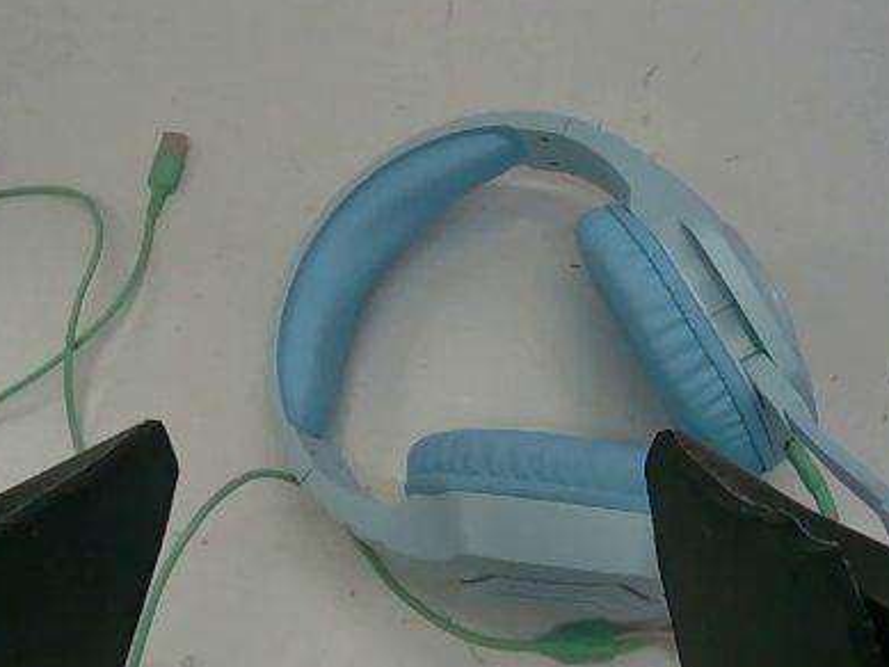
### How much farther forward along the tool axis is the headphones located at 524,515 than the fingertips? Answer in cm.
5.6

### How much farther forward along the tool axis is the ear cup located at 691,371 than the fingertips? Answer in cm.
10.2

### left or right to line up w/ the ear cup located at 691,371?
right

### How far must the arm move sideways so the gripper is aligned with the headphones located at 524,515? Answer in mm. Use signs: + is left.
-30

